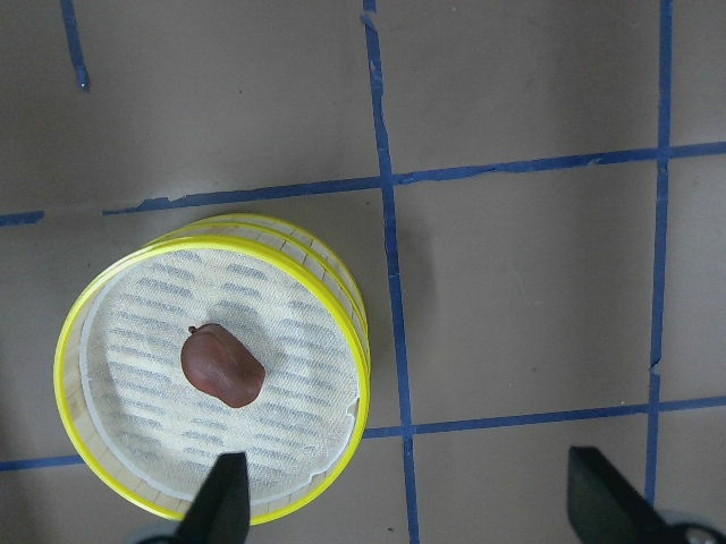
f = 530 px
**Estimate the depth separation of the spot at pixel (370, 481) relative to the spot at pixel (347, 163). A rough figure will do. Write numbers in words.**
Seven centimetres

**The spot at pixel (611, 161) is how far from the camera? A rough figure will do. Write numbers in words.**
Forty-five centimetres

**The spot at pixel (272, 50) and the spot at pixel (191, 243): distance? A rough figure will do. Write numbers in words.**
Nineteen centimetres

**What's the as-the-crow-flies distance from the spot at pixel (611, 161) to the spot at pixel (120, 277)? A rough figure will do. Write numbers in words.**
Forty centimetres

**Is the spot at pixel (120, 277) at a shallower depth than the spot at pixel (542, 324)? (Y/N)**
Y

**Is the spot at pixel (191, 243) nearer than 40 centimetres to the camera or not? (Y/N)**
Y

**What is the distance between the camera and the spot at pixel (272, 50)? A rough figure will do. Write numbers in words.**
Forty-three centimetres

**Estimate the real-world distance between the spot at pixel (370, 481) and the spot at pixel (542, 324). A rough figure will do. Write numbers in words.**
Twenty-three centimetres

